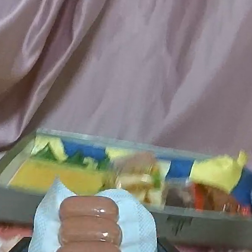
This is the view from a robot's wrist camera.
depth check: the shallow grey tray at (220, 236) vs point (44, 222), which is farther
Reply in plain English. Of the shallow grey tray at (220, 236) and point (44, 222), the camera is farther from the shallow grey tray at (220, 236).
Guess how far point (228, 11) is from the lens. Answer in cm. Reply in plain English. The z-distance from the camera to point (228, 11) is 54.2 cm.
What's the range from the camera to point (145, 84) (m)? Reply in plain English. Point (145, 84) appears at a camera distance of 0.586 m.
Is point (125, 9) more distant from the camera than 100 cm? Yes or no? no
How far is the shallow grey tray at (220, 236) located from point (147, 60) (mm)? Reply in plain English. The Euclidean distance from the shallow grey tray at (220, 236) to point (147, 60) measures 373 mm.
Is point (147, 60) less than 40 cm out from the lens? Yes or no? no
